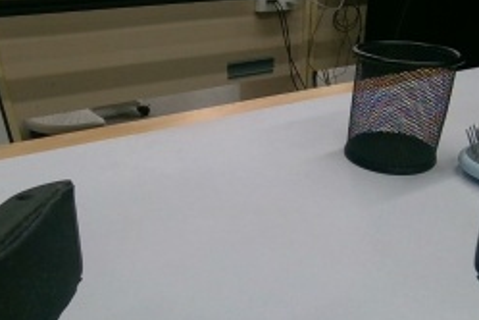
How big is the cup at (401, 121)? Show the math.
Actual size ≈ 12.3 cm
Endpoints: (396, 174), (409, 42)
Apparent size = √((409 - 396)² + (174 - 42)²) = 133 px
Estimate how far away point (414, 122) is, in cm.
34.3
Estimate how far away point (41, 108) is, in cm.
138.8
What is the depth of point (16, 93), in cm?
132.7
